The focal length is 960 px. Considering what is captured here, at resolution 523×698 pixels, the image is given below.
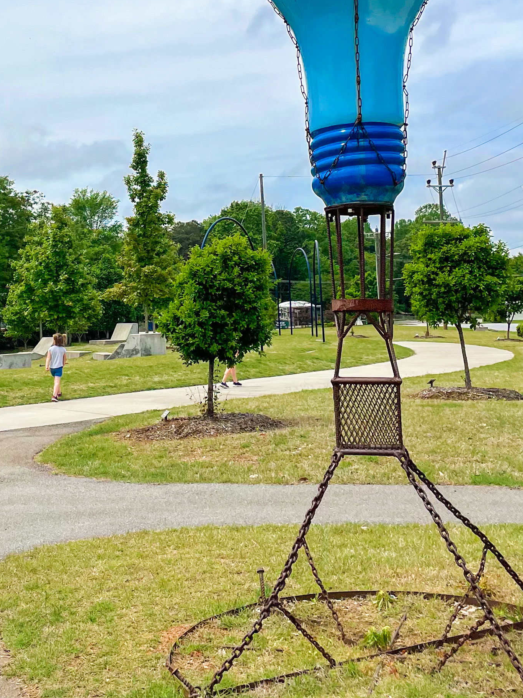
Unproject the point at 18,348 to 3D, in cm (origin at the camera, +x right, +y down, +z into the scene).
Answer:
(-1543, 0, 6032)

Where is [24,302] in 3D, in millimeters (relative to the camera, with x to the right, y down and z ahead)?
(-10416, -1986, 41554)

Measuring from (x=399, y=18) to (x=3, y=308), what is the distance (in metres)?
50.0

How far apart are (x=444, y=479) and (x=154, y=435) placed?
5.11 metres

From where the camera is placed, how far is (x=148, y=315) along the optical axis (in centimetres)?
4439

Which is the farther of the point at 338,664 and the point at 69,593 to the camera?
the point at 69,593

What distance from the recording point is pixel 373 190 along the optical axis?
4965 millimetres

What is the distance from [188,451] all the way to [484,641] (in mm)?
8244

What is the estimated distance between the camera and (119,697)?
5500 millimetres

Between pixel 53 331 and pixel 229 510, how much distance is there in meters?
41.5

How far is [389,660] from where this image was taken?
5968mm

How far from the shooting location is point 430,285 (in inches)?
799

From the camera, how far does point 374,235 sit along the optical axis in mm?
5430

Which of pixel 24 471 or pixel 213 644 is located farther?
pixel 24 471

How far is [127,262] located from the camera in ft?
138

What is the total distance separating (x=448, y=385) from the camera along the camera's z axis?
2151 centimetres

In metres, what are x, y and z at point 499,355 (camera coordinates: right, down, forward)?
(7.93, 0.07, 34.01)

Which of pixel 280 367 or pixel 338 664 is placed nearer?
pixel 338 664

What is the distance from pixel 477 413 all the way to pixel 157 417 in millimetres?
5590

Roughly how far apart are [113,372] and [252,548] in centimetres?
1826

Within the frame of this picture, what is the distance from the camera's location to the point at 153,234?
136 feet

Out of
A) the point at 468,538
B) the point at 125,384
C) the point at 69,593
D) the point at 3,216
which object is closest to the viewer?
the point at 69,593

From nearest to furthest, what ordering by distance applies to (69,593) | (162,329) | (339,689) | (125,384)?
(339,689) → (69,593) → (162,329) → (125,384)
